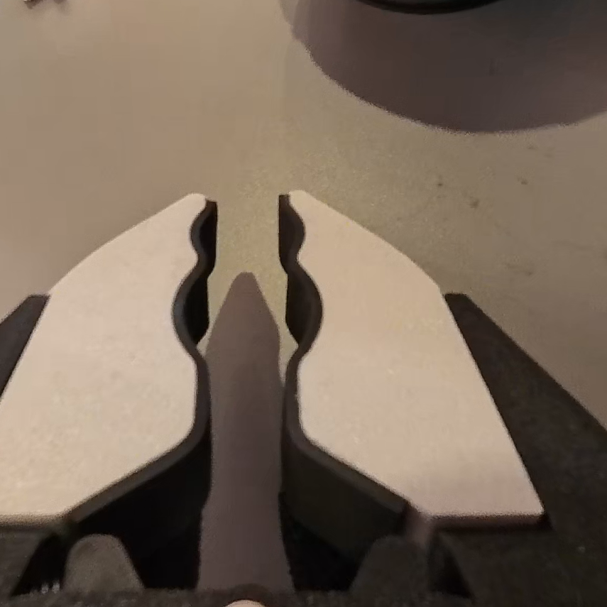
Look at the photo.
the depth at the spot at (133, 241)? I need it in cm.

10cm

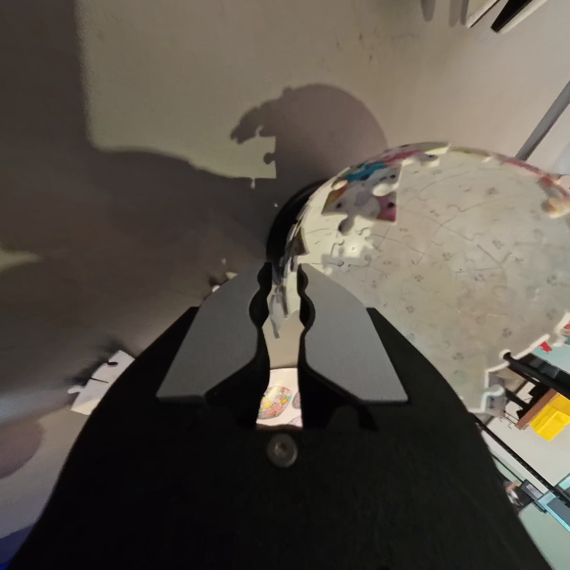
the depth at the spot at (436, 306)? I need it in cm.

15cm

